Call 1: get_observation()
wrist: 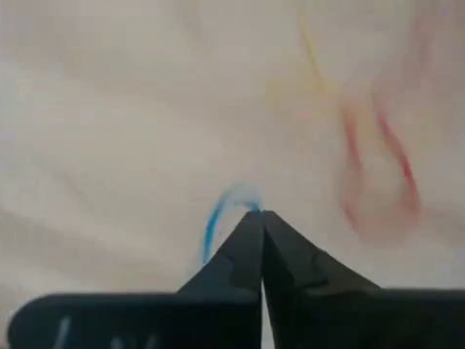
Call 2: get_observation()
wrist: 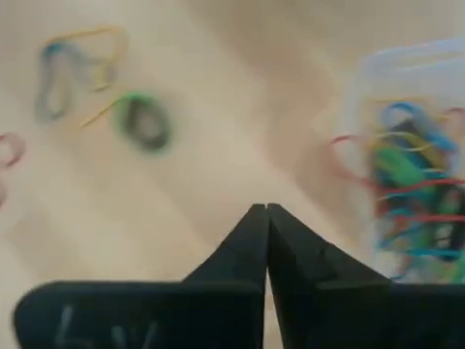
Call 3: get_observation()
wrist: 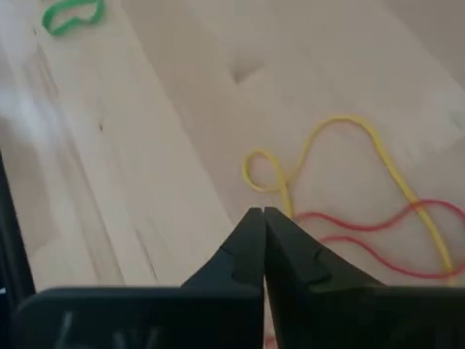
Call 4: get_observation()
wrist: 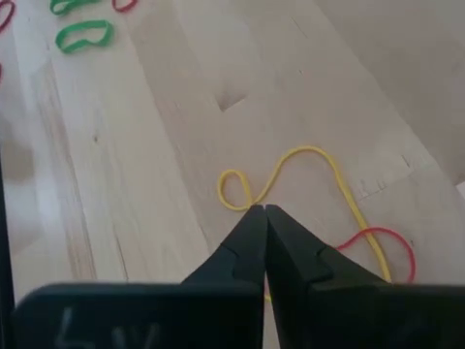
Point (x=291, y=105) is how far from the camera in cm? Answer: 20.7
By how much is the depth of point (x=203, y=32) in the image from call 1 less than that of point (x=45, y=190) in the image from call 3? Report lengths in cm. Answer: 9.5
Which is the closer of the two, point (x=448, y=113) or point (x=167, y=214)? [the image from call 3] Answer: point (x=448, y=113)
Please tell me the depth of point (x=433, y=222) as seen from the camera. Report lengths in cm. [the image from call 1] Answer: 17.2
